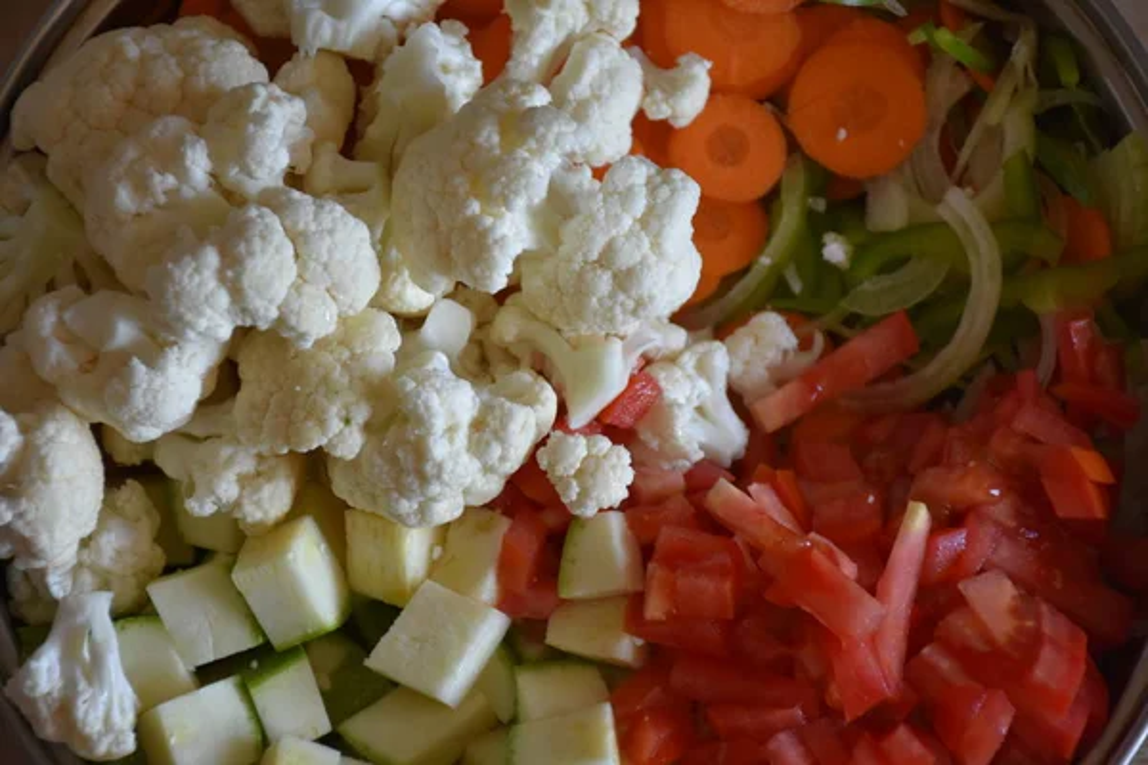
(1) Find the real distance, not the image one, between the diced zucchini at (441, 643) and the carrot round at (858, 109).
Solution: Approximately 5.7 inches
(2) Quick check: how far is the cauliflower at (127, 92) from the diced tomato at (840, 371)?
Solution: Approximately 6.1 inches
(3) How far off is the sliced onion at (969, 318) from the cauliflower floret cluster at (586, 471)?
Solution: Approximately 3.6 inches
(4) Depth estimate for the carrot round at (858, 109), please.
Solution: Approximately 14.0 inches
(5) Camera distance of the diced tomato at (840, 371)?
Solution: Approximately 13.8 inches
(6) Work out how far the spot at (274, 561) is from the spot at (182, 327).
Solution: Approximately 2.0 inches
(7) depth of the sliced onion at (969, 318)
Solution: Approximately 13.7 inches
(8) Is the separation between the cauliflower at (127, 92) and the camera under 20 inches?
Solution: Yep
